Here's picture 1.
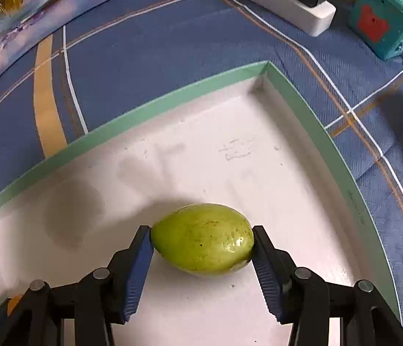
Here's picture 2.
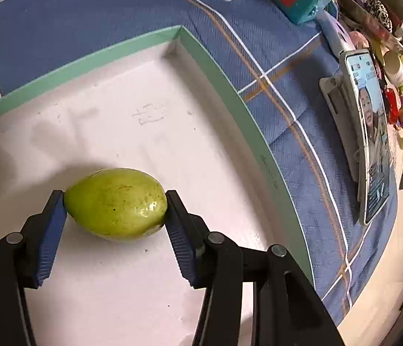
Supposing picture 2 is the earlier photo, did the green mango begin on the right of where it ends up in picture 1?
no
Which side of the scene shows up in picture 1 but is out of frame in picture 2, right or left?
left
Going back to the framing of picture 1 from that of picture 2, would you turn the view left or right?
left
